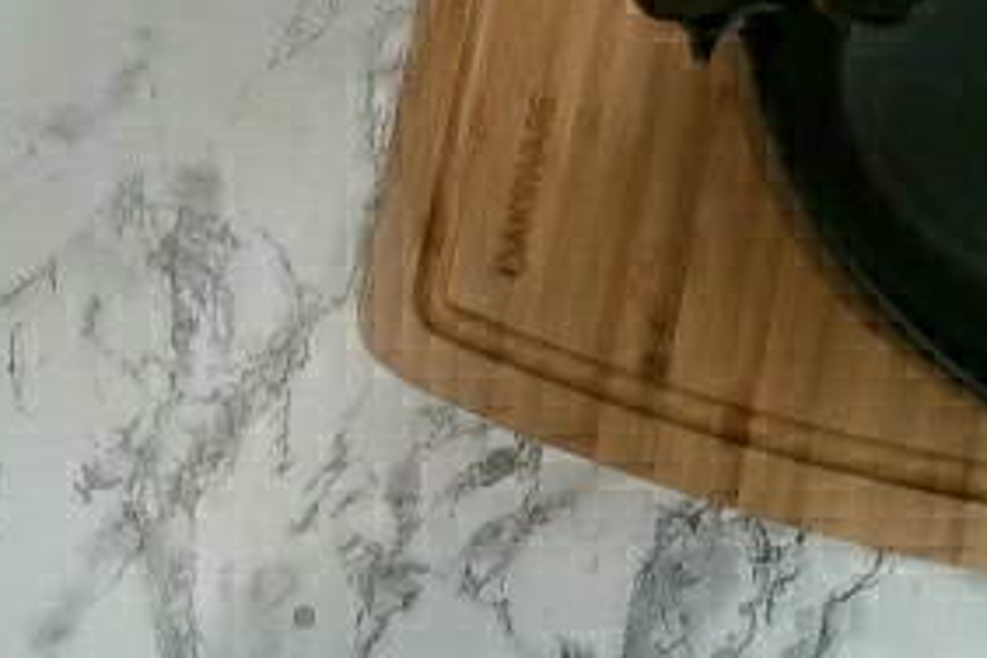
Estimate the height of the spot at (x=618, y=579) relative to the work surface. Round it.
0 inches.
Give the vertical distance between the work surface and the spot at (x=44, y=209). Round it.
0 inches.
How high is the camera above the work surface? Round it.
11 inches.
